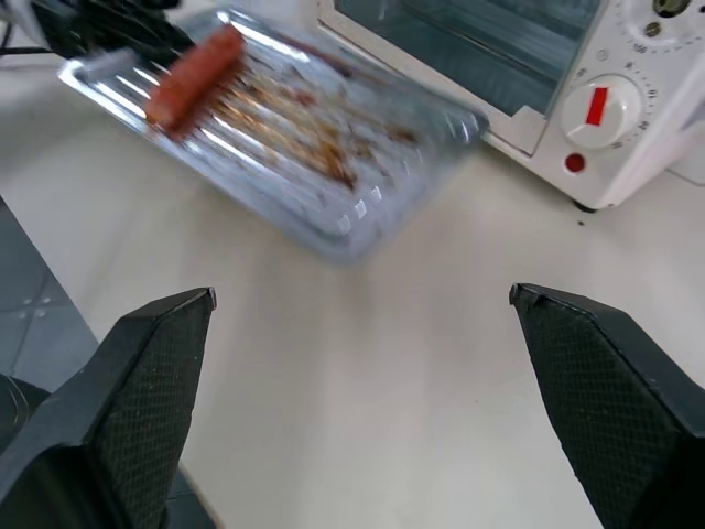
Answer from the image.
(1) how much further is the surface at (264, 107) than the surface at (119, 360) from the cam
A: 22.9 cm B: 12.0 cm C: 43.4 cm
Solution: A
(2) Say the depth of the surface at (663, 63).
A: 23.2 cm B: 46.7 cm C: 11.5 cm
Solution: A
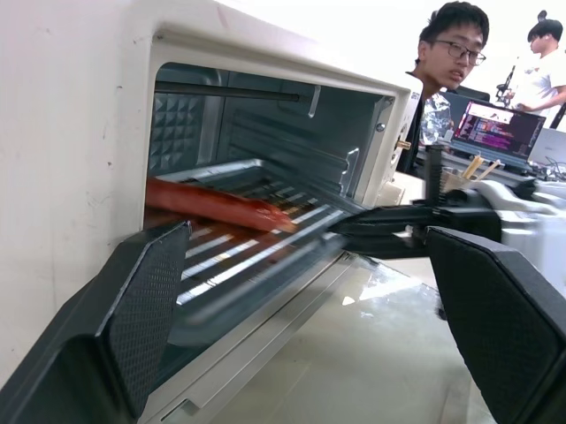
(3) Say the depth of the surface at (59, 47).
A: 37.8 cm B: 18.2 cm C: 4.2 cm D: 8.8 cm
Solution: D
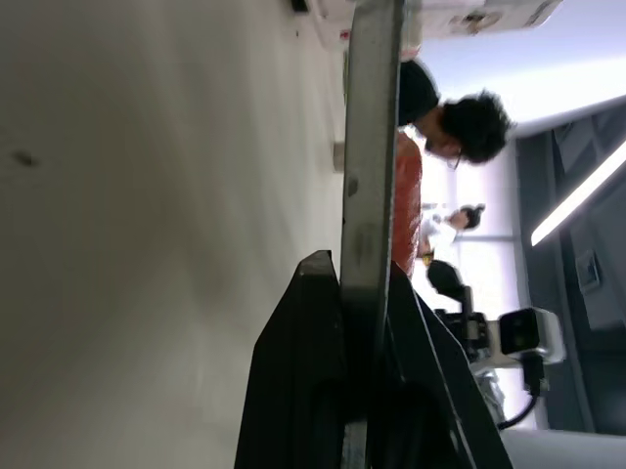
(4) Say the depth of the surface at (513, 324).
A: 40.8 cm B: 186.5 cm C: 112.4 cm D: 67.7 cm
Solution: A
